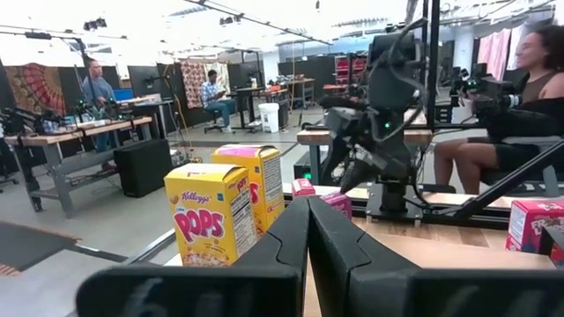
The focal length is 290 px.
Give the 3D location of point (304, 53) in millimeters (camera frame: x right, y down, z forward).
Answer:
(393, -2068, 5476)

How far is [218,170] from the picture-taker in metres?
0.272

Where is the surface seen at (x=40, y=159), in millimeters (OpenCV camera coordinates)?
(-2857, -13, 3310)

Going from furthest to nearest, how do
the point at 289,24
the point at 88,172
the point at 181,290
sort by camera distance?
the point at 289,24 → the point at 88,172 → the point at 181,290

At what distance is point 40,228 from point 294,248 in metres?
3.740

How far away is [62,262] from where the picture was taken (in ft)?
7.251

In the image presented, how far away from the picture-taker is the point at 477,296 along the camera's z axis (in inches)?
1.42

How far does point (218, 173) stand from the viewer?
26.9 cm

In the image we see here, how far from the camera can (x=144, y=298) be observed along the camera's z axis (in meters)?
0.036

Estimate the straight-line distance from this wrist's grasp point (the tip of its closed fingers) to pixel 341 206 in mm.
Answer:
463

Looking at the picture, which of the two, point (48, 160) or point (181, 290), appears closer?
point (181, 290)

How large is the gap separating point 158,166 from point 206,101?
2.202 metres

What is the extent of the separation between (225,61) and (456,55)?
13.561ft

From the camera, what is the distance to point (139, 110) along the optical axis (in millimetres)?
3738

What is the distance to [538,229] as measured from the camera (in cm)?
45.5

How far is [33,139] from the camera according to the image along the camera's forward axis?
2.831 meters

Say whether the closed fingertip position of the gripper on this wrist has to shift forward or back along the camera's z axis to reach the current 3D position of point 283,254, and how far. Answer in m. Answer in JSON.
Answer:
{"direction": "back", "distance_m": 0.047}

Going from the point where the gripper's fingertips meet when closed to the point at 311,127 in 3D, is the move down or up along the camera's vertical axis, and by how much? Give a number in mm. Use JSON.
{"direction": "up", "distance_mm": 258}

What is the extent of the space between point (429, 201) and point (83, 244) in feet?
9.165

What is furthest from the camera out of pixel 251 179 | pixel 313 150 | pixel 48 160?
pixel 48 160

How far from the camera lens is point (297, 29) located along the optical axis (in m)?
5.309

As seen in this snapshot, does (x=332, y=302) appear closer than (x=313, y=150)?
Yes

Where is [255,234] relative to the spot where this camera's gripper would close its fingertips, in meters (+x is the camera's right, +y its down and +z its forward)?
(-0.041, 0.061, 0.200)

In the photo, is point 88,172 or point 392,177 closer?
point 392,177

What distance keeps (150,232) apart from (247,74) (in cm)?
385.8

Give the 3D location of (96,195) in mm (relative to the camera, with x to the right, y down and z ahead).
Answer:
(-2353, 439, 3557)

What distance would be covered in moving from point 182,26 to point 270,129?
252.5cm
